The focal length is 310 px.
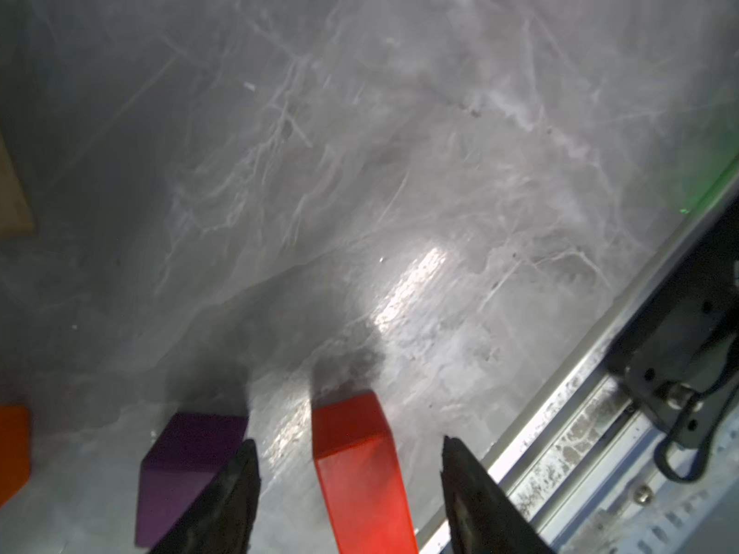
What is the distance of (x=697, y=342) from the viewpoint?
0.503ft

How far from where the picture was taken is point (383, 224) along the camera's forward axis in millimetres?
130

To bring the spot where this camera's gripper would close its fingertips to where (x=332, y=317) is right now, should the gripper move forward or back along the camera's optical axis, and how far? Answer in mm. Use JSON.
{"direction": "forward", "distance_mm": 36}

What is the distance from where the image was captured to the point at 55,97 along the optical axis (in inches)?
4.03

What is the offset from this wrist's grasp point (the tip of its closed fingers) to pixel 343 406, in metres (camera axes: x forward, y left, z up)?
(0.037, 0.009, -0.001)

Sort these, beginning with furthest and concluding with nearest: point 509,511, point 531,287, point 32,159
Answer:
point 531,287, point 32,159, point 509,511

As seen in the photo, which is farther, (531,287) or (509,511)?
(531,287)

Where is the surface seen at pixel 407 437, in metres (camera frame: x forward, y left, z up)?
(0.146, -0.017, -0.071)

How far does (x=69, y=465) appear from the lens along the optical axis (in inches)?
4.67

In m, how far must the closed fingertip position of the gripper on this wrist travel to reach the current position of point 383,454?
0.018

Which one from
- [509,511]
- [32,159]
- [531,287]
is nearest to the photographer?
[509,511]

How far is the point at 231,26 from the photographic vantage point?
0.110 meters

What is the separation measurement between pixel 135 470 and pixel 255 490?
73 mm

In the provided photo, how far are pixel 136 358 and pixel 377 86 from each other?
0.137m

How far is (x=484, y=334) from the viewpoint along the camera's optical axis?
0.479ft

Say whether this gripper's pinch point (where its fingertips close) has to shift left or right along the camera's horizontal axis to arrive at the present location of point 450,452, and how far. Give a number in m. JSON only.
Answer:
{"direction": "right", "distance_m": 0.025}

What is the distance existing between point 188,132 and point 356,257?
0.249 feet

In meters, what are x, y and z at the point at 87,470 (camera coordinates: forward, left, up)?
(0.120, 0.113, -0.072)

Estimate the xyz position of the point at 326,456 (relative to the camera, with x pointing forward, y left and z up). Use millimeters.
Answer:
(106, 15, -58)

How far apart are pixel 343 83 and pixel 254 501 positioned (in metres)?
0.135

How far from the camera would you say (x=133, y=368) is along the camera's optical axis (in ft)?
0.389

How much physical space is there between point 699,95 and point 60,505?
327 millimetres

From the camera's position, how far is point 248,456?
0.276 feet

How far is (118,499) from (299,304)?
106 millimetres

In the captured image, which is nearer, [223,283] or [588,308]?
[223,283]

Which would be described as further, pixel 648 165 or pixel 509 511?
pixel 648 165

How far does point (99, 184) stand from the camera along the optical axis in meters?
0.108
